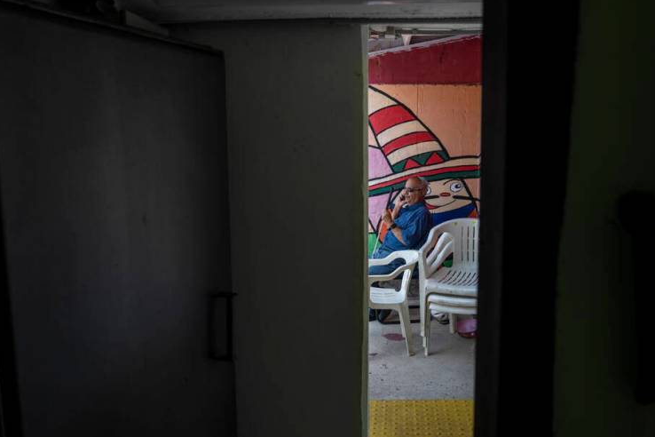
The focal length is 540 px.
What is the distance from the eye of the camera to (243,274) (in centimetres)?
248

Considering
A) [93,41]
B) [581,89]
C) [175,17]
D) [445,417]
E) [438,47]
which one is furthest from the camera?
[438,47]

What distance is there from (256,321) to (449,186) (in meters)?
3.74

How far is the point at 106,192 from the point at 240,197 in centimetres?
102

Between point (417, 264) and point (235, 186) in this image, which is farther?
point (417, 264)

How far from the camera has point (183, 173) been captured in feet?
6.05

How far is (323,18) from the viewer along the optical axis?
225 centimetres

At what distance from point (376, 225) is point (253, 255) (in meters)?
3.46

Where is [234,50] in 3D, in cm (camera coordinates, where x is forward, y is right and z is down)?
(233, -40, -72)

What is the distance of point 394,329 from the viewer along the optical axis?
17.7 feet

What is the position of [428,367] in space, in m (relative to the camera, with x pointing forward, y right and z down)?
(4.46, 0.84, 1.23)

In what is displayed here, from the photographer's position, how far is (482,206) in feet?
2.73

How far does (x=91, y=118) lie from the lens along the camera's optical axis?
136 centimetres

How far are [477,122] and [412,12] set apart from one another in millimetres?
3672

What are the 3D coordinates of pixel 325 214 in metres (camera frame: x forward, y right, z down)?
(2.40, -0.01, -0.02)

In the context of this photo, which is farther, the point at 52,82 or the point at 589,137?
the point at 52,82

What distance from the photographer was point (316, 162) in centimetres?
238

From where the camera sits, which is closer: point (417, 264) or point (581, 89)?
point (581, 89)

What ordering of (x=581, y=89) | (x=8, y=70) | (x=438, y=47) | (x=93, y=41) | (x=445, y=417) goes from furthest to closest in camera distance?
(x=438, y=47), (x=445, y=417), (x=93, y=41), (x=8, y=70), (x=581, y=89)

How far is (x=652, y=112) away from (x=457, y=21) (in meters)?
1.74

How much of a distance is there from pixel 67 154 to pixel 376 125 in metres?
4.67

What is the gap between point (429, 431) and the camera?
343 centimetres

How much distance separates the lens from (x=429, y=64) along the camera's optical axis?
217 inches
